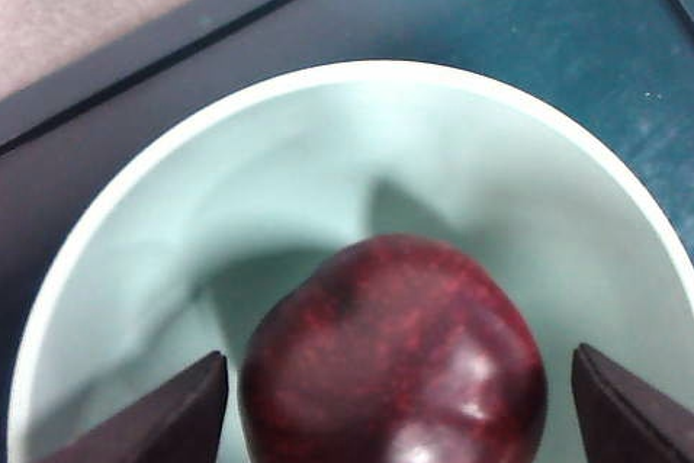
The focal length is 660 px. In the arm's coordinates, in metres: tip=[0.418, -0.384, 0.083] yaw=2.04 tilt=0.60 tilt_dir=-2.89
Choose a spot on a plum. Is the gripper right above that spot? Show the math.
Plum: at (392, 391)
Spot straight below the gripper: (408, 366)
Gap right in the image: about -0.005 m
Gap up in the image: about -0.004 m
Image right, in the arm's axes = (cos(yaw), sin(yaw)) = (cos(2.04), sin(2.04)) = (-0.452, 0.892)
Image up, in the arm's axes = (-sin(yaw), cos(yaw)) = (-0.892, -0.452)
Move = gap right * image right + gap up * image up = -0.005 * (-0.452, 0.892) + (-0.004) * (-0.892, -0.452) = (0.006, -0.003) m
Target = tip + move = (0.418, -0.384) + (0.006, -0.003) = (0.424, -0.387) m
Distance to move = sqrt(0.006^2 + (-0.003)^2) = 0.007 m
Lined up (within 0.02 m)? 0.007 < 0.02, so yes
